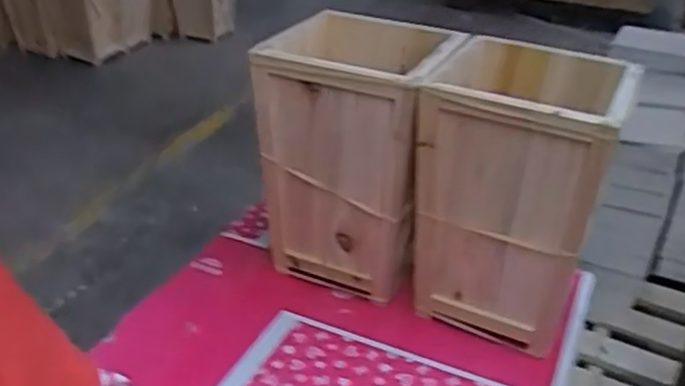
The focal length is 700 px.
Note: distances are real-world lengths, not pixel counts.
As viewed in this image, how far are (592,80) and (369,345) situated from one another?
0.505 meters

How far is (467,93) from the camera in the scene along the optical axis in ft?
2.821

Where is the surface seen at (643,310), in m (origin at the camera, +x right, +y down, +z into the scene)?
(0.720, 0.281, 1.686)

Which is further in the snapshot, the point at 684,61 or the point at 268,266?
the point at 684,61

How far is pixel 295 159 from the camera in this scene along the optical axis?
3.336ft

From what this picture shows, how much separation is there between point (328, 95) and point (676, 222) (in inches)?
45.88

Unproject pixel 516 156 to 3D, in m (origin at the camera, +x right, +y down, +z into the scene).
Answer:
(0.216, -0.045, 0.873)

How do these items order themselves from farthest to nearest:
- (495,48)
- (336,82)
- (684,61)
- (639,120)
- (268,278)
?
(684,61), (639,120), (268,278), (495,48), (336,82)

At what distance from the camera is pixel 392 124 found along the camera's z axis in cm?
92.7

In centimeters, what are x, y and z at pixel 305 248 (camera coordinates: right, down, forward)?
(-6.0, 8.8, 112.1)

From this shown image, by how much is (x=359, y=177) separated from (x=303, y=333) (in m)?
0.250

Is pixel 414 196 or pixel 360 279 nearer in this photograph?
pixel 414 196

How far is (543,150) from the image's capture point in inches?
33.63

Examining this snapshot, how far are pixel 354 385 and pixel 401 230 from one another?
0.800ft

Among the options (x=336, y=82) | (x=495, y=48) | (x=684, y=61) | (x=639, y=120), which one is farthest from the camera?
(x=684, y=61)

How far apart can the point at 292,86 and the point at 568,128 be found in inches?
14.33

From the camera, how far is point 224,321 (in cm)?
108.7

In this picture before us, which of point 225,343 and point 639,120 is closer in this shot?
point 225,343

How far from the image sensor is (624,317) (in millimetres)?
1685

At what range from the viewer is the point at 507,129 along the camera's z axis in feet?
2.823

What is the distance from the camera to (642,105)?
5.045 ft

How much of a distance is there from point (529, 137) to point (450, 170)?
11.9 centimetres

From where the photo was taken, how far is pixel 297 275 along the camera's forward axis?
3.760ft
